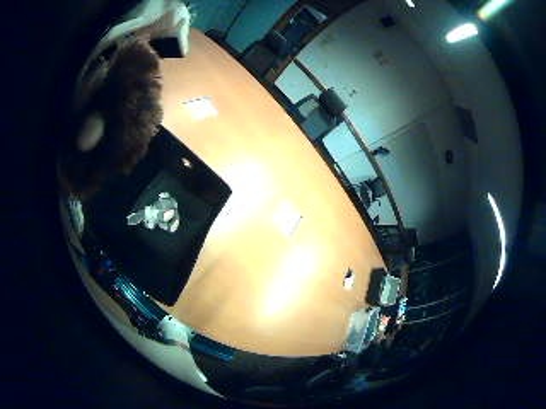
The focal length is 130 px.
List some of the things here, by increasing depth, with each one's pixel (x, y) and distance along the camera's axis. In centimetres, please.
black office chair: [321, 115], 123.4 cm
black office chair: [371, 190], 260.3 cm

